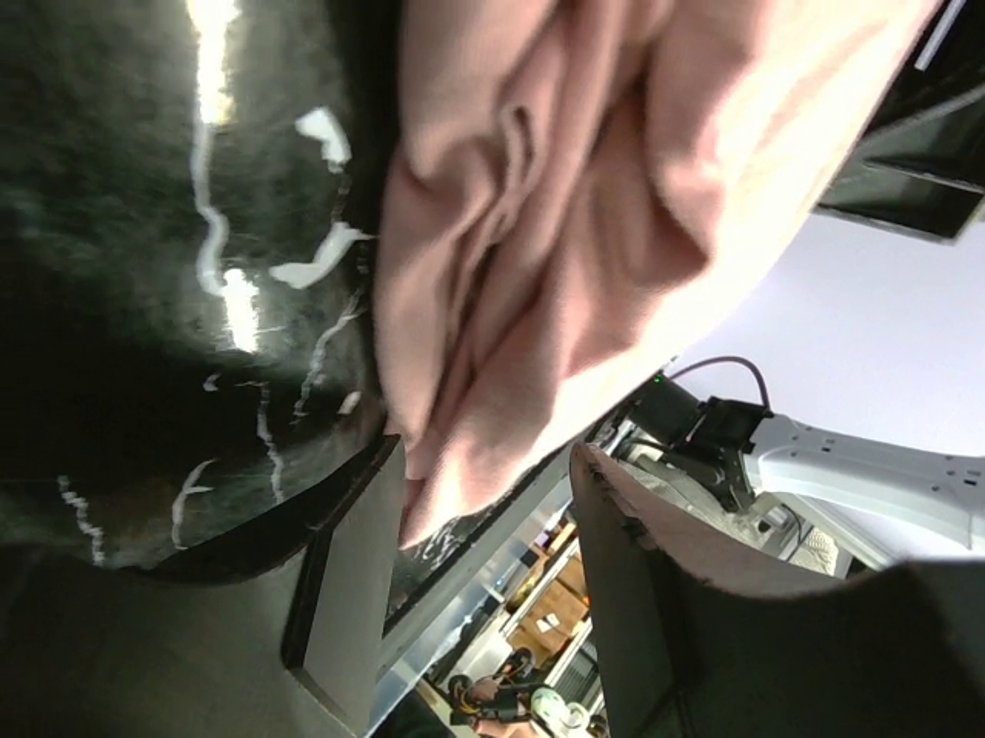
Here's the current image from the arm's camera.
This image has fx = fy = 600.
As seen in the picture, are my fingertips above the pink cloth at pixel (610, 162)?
no

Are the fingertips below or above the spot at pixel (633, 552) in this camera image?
above

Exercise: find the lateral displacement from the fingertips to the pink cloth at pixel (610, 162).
2.0 cm right

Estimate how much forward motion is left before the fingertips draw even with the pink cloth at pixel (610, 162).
0.6 cm

